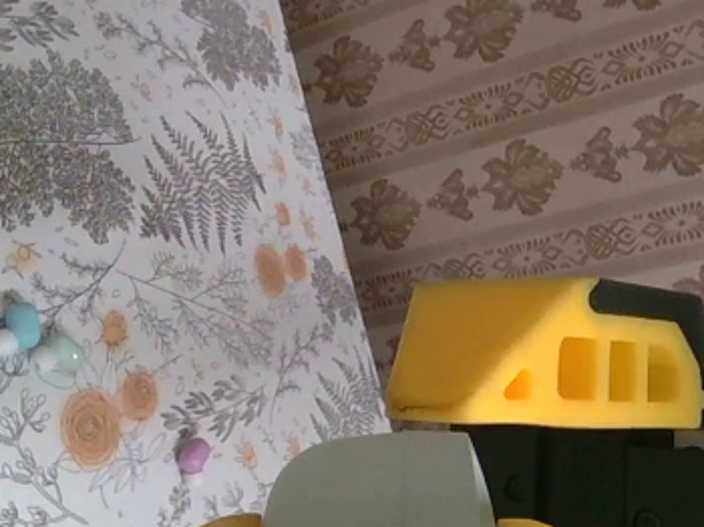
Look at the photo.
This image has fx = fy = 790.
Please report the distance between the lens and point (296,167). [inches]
25.9 in, roughly.
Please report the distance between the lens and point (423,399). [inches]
4.7 in, roughly.
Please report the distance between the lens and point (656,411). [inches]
5.6 in, roughly.
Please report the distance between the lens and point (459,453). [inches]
3.4 in, roughly.
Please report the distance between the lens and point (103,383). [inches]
16.2 in, roughly.
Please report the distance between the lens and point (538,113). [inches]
27.0 in, roughly.
